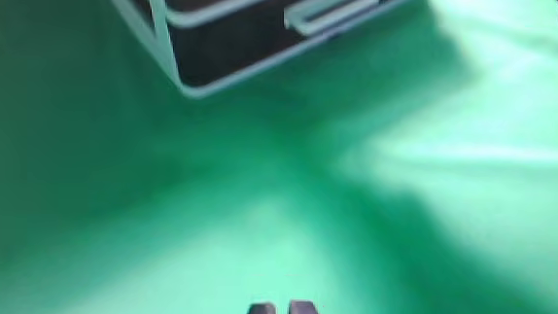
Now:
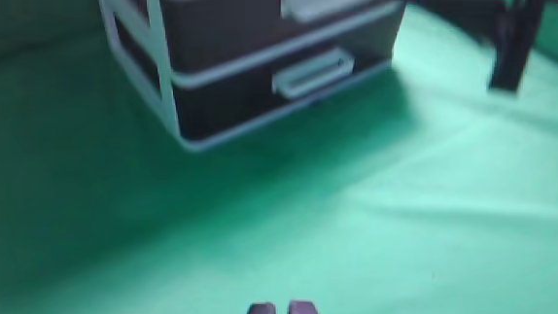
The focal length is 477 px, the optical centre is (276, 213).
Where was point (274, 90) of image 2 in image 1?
[287, 26]
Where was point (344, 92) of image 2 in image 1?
[368, 25]
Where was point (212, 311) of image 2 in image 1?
[224, 285]
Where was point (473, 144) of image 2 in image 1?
[518, 84]
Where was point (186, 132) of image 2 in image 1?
[186, 77]
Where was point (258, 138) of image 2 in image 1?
[270, 83]
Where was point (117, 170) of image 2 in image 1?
[111, 124]
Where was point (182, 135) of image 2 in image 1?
[182, 81]
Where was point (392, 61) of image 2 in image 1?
out of view
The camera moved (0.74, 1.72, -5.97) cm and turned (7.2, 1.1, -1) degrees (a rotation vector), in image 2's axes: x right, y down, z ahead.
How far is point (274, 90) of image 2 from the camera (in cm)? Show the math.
Match in image 1: (287, 26)
Lens distortion: small
With the camera's turn undone = (287, 26) rotated by (-7.2, -1.1, 1) degrees = (280, 92)
Disparity in x = 280 - 274 = 6 px, too small to triangulate
Estimated depth ≈ 58.6 cm
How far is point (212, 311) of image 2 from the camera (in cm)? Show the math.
Match in image 1: (224, 285)
Lens distortion: small
With the camera's turn undone = (224, 285) rotated by (-7.2, -1.1, 1) degrees = (211, 347)
Disparity in y = 347 - 311 = 36 px
Pixels from centre = 347 - 213 = 134 px
Depth = (focal length · move down - pixels from centre · move ahead) / disparity = (477 · 1.72 - 134 · (-5.97)) / 36 = (820.44 - (-799.98)) / 36 = 1620.42 / 36 = 45.0 cm
